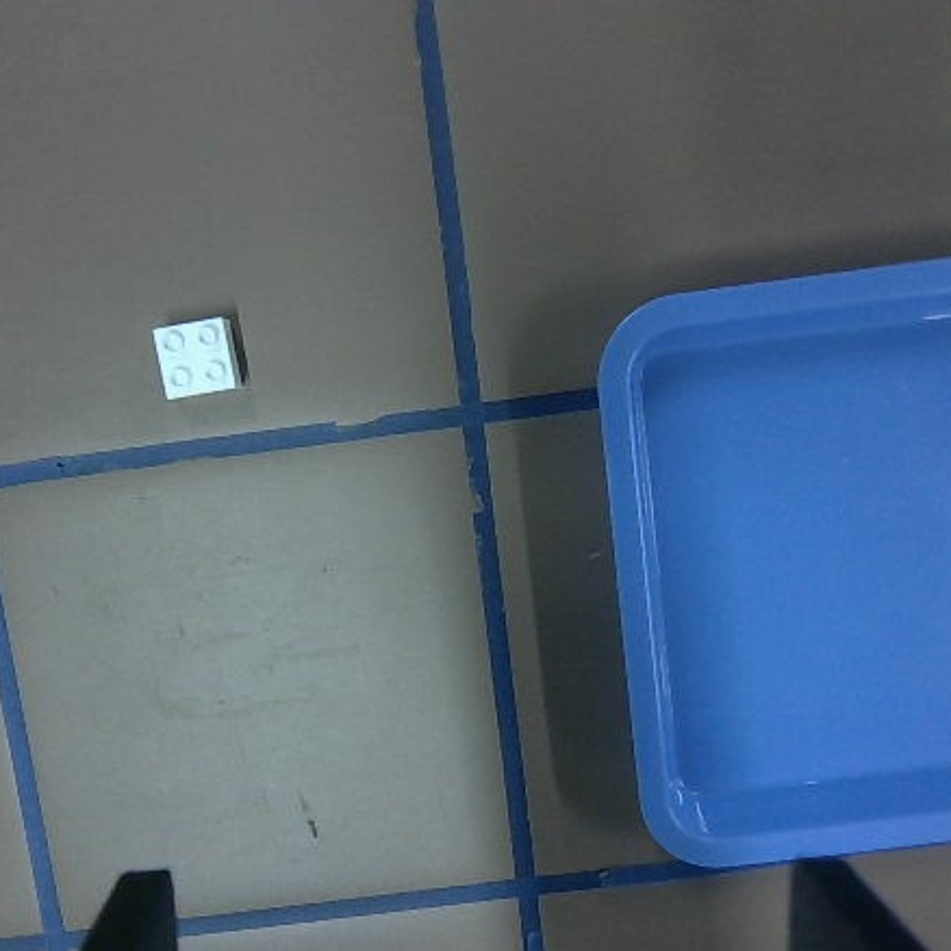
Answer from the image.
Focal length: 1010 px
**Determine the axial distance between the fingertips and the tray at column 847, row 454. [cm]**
32 cm

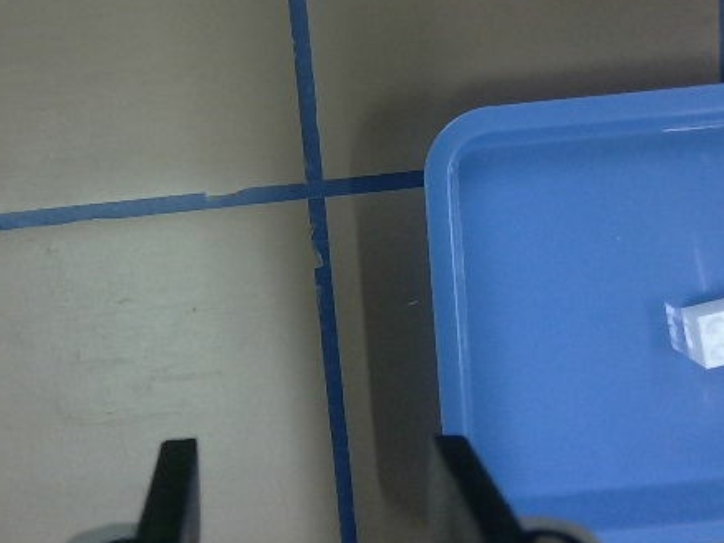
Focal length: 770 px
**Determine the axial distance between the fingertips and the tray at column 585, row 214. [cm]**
29 cm

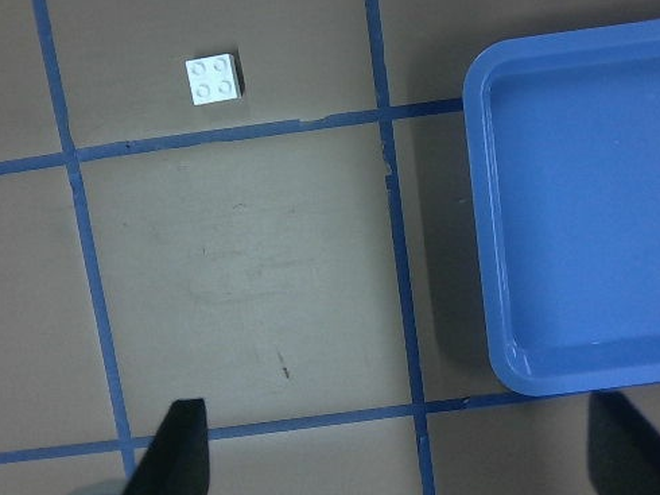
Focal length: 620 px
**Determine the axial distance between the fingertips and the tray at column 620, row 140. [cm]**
32 cm

